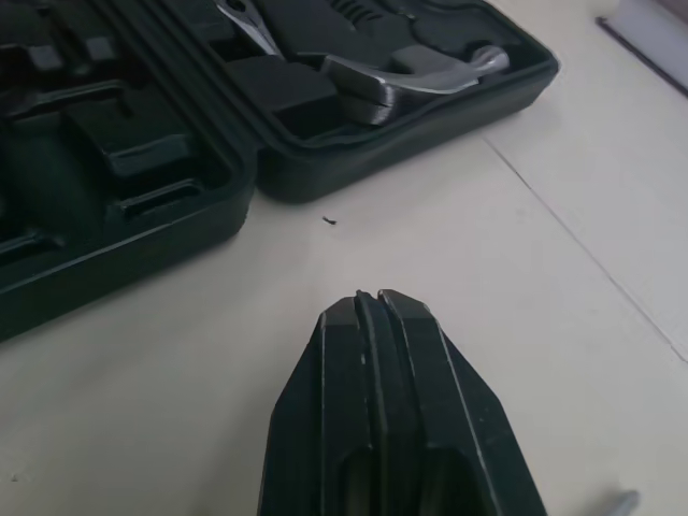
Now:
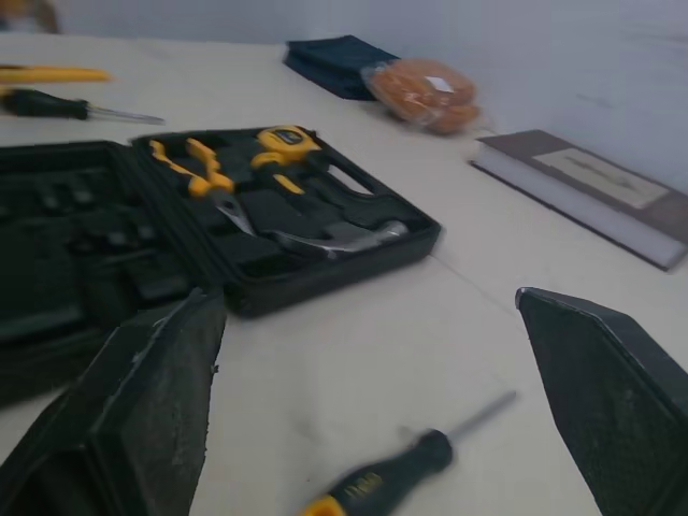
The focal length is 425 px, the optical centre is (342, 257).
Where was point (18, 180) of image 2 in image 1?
out of view
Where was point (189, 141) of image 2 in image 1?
out of view
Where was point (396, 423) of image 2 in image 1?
out of view
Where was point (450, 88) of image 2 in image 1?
out of view
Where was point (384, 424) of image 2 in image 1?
out of view
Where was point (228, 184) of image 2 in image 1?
out of view
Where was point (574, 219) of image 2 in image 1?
out of view
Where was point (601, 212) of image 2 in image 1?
out of view
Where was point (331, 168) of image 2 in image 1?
out of view
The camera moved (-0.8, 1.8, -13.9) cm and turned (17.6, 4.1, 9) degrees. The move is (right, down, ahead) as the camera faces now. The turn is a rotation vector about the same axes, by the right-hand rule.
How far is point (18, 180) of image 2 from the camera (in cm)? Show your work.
In image 1: out of view, so can't triangulate
Depth: about 31.8 cm
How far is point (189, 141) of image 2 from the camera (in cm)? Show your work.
In image 1: out of view, so can't triangulate
Depth: about 40.7 cm
